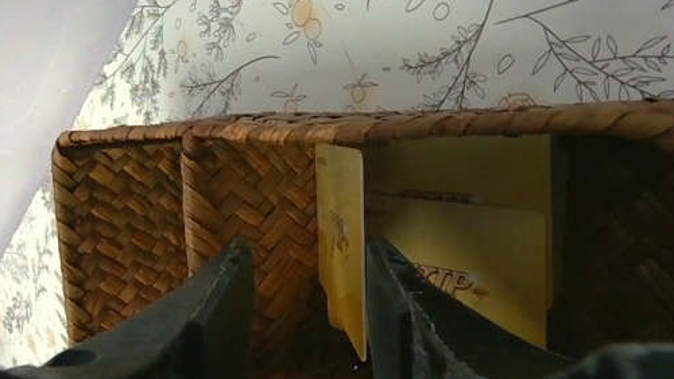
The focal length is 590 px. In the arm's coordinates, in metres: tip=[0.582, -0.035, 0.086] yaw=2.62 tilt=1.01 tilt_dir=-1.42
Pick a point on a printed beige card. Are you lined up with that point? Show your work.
Printed beige card: pixel (469, 265)
Going straight down, the gripper lands at: (406, 221)
Error right in the image ~ 0.020 m
Error up in the image ~ -0.010 m
Image right, in the arm's axes = (cos(yaw), sin(yaw)) = (cos(2.62), sin(2.62)) = (-0.867, 0.498)
Image up, in the arm's axes = (-sin(yaw), cos(yaw)) = (-0.498, -0.867)
Move = error right * image right + error up * image up = 0.020 * (-0.867, 0.498) + (-0.010) * (-0.498, -0.867) = (-0.012, 0.019) m
Target = tip + move = (0.582, -0.035) + (-0.012, 0.019) = (0.570, -0.016) m
Distance to move = sqrt((-0.012)**2 + 0.019**2) = 0.022 m
Lined up (within 0.02 m)? 0.022 >= 0.02, so no
